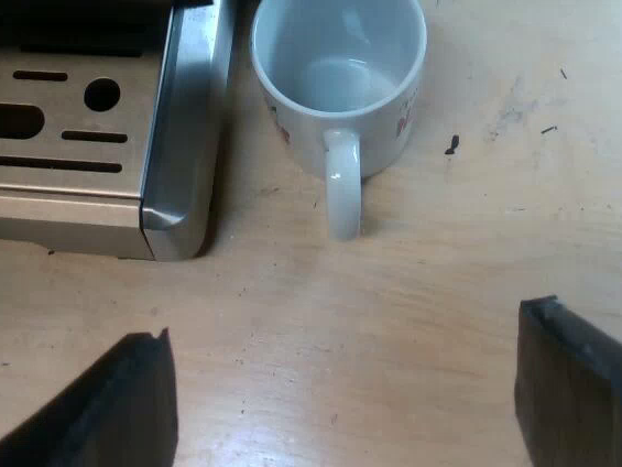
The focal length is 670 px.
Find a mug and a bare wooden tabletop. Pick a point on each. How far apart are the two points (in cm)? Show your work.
Mug: at (339, 54), depth ≈ 38.9 cm
Bare wooden tabletop: at (532, 82), depth ≈ 40.0 cm
Gap across the image ≈ 11.5 cm
Depth gap = 40.0 − 38.9 = 1.1 cm
Total distance = √(gap across the image² + depth gap²) = √(11.5² + 1.1²) = 11.6 cm
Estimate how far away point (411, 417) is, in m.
0.353
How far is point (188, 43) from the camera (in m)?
0.358
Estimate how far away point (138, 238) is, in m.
0.343
